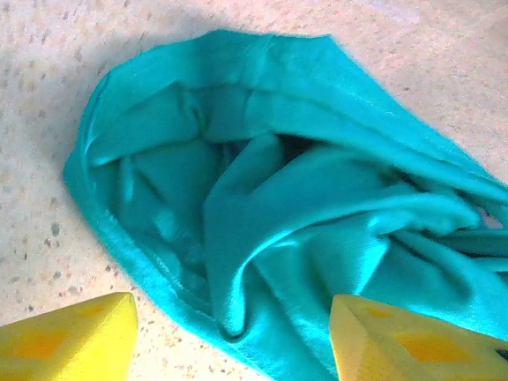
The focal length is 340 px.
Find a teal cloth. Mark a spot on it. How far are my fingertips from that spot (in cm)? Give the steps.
Where the fingertips would meet: pixel (233, 311), depth ≈ 9.3 cm
Teal cloth: pixel (249, 175), depth ≈ 16.4 cm
Forward = object depth − fingertip depth = 16.4 − 9.3 = 7.1 cm
Right of the fingertips ≈ 0.9 cm
Down from the fingertips ≈ -3.9 cm
Total distance = √(forward² + right² + down²) = √(7.1² + 0.9² + (-3.9)²) = 8.2 cm
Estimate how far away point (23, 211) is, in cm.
14.6
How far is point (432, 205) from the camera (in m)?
0.142
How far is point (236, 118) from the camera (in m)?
0.174
